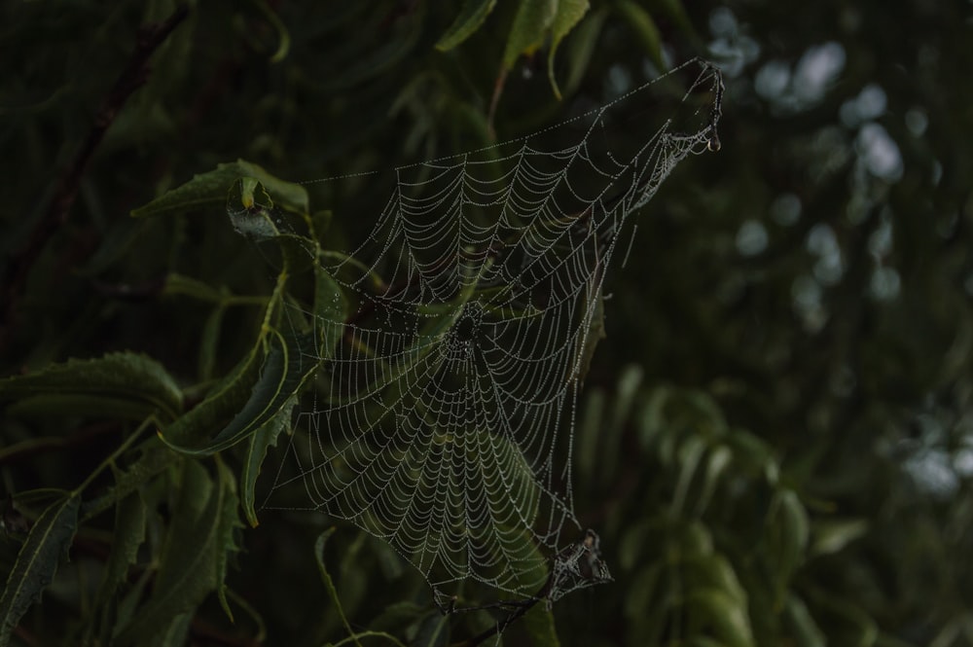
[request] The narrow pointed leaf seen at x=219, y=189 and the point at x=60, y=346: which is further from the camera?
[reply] point at x=60, y=346
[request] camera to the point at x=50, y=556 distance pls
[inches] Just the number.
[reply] 22.4
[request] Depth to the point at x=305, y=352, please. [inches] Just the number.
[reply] 22.5
